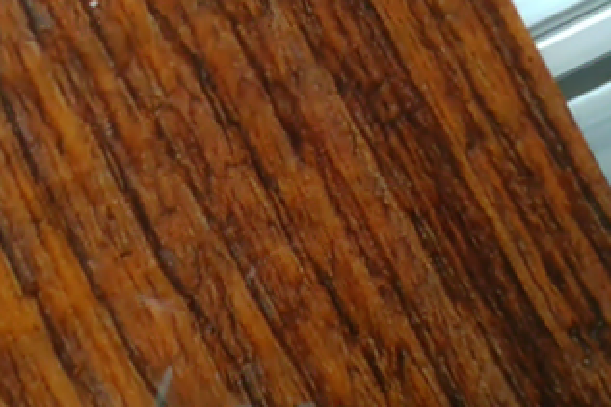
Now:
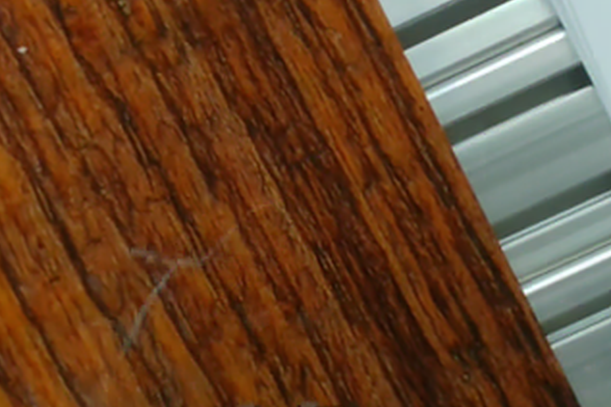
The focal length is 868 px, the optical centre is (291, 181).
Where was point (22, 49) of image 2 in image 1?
[93, 2]
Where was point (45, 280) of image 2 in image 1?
[115, 255]
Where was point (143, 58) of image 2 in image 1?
[222, 10]
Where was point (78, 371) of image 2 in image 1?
[150, 356]
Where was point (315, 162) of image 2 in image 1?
[411, 121]
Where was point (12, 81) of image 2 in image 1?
[82, 38]
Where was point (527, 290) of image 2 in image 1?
out of view
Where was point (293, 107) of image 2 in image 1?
[387, 60]
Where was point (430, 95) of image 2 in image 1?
[540, 44]
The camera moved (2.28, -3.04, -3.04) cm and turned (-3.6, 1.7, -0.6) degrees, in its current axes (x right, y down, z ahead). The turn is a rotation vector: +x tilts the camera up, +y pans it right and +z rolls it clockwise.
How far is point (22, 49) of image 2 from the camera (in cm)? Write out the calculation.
Same point in image 1: (93, 2)
Lens distortion: small
With the camera's turn undone = (93, 2) rotated by (3.6, -1.7, 0.6) degrees = (65, -59)
Disparity in y = -59 - 49 = -108 px
Pixels from centre = -59 - 181 = -240 px
Depth = (focal length * move down - pixels from centre * move ahead) / disparity = (868 * (-3.04) - (-240) * (-3.04)) / (-108) = (-2638.72 - 729.6) / (-108) = -3368.32 / (-108) = 31.2 cm
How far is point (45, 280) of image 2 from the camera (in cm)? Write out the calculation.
Same point in image 1: (115, 255)
Lens distortion: small
With the camera's turn undone = (115, 255) rotated by (3.6, -1.7, 0.6) degrees = (88, 199)
Disparity in y = 199 - 280 = -81 px
Pixels from centre = 199 - 181 = 18 px
Depth = (focal length * move down - pixels from centre * move ahead) / disparity = (868 * (-3.04) - 18 * (-3.04)) / (-81) = (-2638.72 - (-54.72)) / (-81) = -2584 / (-81) = 31.9 cm
